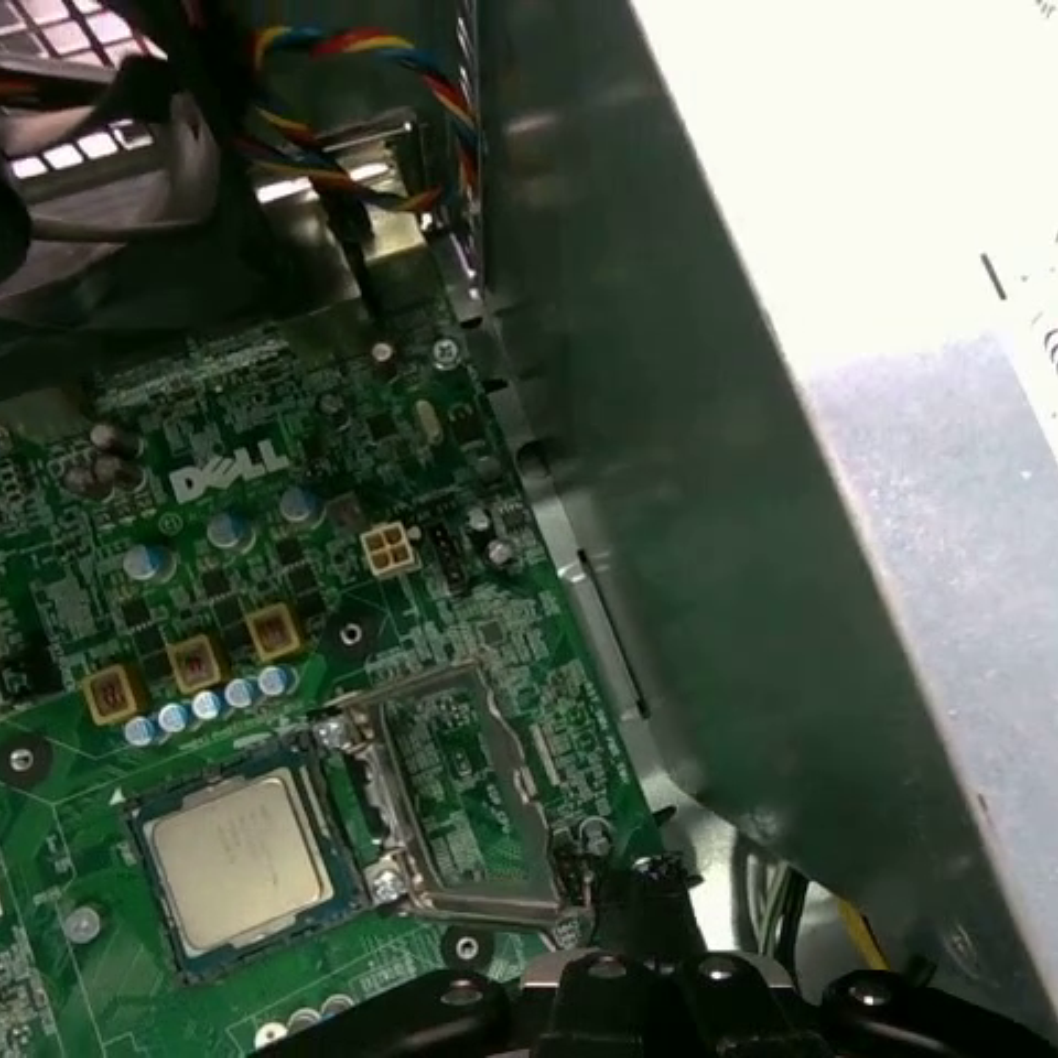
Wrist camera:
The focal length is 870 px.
If the arm adds an item to the right end of the row formed by the open bracket and the cpu, which one does it go next to, the cpu or the open bracket?
Answer: The open bracket
From the camera, which is not to the right of the other, the cpu or the power supply?
Answer: The cpu
If a robot that mixes up left and right were told to grab the one on the left in this view, which of the power supply or the open bracket would it grab?
Answer: The power supply
